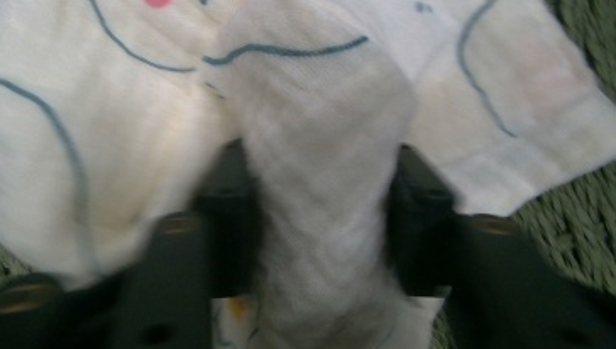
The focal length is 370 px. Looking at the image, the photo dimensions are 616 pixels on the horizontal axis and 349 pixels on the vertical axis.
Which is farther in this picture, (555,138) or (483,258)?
(555,138)

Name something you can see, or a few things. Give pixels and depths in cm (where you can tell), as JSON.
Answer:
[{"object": "basket floor", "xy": [593, 236], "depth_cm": 12.0}, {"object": "cloth", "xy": [322, 185]}]

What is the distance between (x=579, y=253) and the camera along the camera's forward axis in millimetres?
120

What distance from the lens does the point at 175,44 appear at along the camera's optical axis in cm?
10.7

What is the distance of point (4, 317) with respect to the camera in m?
0.053

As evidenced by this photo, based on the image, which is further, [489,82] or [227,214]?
[489,82]

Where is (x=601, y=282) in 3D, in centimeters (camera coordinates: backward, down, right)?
(-12.2, 3.5, 9.5)

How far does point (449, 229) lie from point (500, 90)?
45mm

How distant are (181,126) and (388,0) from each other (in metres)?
0.068

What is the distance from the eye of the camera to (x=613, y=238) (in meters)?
0.120

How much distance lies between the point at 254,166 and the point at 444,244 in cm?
4.9

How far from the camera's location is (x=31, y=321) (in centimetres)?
5.2

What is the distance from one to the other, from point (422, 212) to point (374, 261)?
0.020 meters

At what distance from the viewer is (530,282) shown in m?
0.062

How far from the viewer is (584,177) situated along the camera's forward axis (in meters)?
0.118

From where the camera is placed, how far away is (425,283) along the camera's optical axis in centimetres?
8.3

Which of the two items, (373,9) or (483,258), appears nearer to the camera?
(483,258)

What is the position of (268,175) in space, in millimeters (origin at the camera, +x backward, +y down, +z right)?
(-91, 0, -10)
